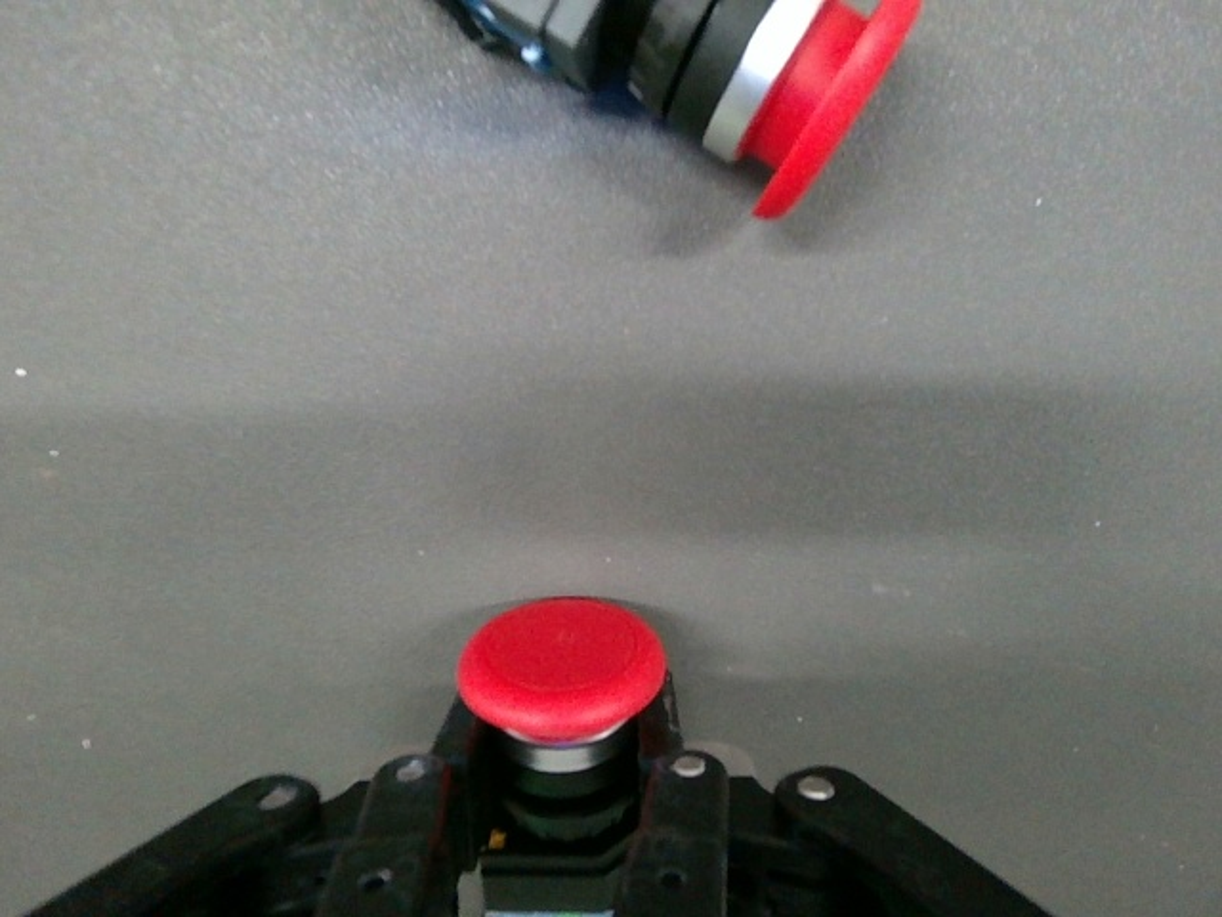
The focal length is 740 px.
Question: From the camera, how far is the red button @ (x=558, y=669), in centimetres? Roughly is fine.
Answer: 13

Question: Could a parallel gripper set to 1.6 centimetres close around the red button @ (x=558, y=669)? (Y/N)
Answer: N

